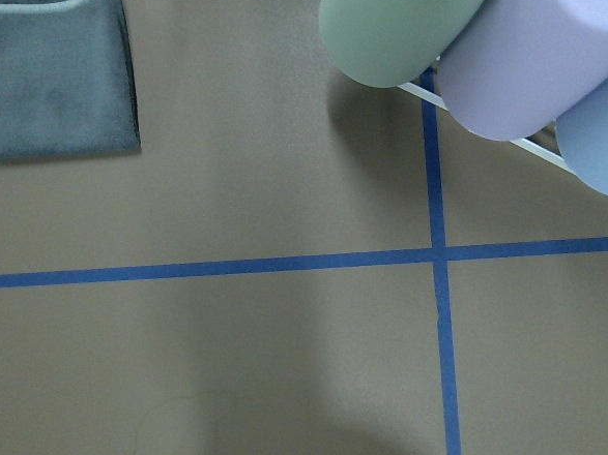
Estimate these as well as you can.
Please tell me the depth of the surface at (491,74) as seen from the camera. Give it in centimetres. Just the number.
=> 24.0
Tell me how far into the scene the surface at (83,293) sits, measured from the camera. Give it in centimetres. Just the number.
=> 36.4
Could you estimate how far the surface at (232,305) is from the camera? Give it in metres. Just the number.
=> 0.354
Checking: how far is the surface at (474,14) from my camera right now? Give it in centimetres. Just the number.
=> 23.4
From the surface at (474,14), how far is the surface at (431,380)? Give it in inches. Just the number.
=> 9.3
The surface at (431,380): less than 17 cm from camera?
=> No.
